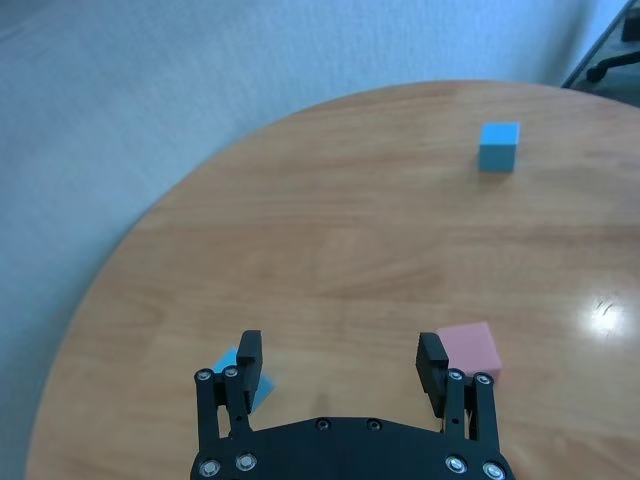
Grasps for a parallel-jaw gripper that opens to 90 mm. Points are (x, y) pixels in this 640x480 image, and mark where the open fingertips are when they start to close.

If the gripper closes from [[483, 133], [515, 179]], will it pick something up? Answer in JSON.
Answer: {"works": true}

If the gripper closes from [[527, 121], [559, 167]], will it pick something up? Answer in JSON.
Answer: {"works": false, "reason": "misses"}

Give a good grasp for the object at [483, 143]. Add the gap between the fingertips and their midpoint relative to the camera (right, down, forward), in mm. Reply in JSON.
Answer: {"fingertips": [[468, 154], [528, 154]], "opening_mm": 51, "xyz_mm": [166, -81, 356]}

